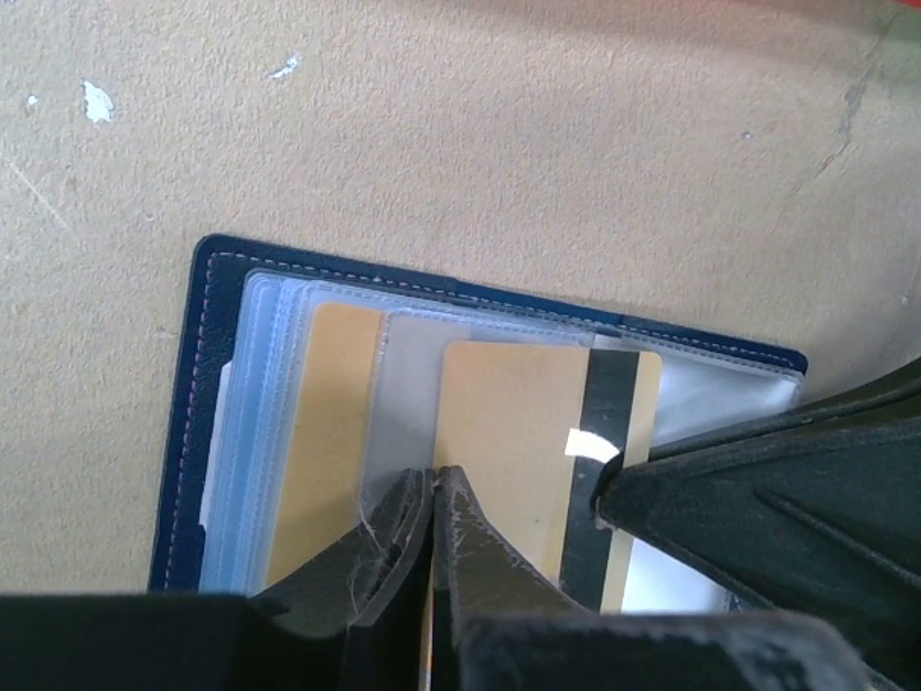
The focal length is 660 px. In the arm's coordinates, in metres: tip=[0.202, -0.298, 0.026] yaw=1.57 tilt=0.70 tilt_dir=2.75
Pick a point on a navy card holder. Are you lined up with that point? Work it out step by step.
Navy card holder: at (183, 426)
Going straight down, the gripper lands at: (416, 459)
Gap right in the picture ≈ -0.052 m
Gap up in the picture ≈ 0.013 m
Picture right, in the arm's axes = (cos(yaw), sin(yaw)) = (cos(1.57), sin(1.57)) = (0.001, 1.000)
Picture up, in the arm's axes = (-sin(yaw), cos(yaw)) = (-1.000, 0.001)
Move = gap right · picture right + gap up · picture up = -0.052 · (0.001, 1.000) + 0.013 · (-1.000, 0.001) = (-0.013, -0.052) m
Target = tip + move = (0.202, -0.298) + (-0.013, -0.052) = (0.189, -0.350) m
Distance to move = √((-0.013)² + (-0.052)²) = 0.054 m
Lined up (within 0.02 m)? 0.054 ≥ 0.02, so no
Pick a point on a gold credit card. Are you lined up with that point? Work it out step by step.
Gold credit card: at (506, 426)
Going straight down, the gripper lands at: (416, 459)
Gap right in the picture ≈ 0.021 m
Gap up in the picture ≈ 0.009 m
Picture right, in the arm's axes = (cos(yaw), sin(yaw)) = (cos(1.57), sin(1.57)) = (0.001, 1.000)
Picture up, in the arm's axes = (-sin(yaw), cos(yaw)) = (-1.000, 0.001)
Move = gap right · picture right + gap up · picture up = 0.021 · (0.001, 1.000) + 0.009 · (-1.000, 0.001) = (-0.009, 0.021) m
Target = tip + move = (0.202, -0.298) + (-0.009, 0.021) = (0.193, -0.277) m
Distance to move = √((-0.009)² + 0.021²) = 0.023 m
Lined up (within 0.02 m)? 0.023 ≥ 0.02, so no
